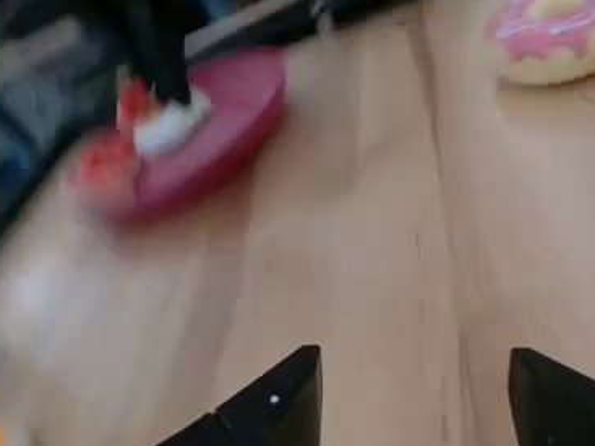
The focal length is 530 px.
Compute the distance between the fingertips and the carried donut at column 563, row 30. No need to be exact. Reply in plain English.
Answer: The gap is 225 mm.
